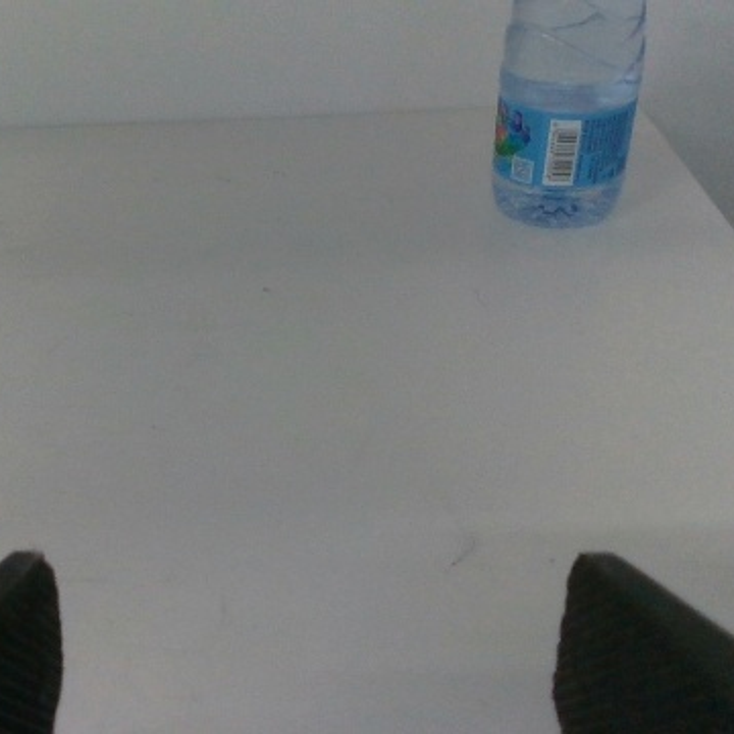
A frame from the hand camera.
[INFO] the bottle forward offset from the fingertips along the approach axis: 0.348 meters
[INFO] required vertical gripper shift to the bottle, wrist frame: 0.060 meters up
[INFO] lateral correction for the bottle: right
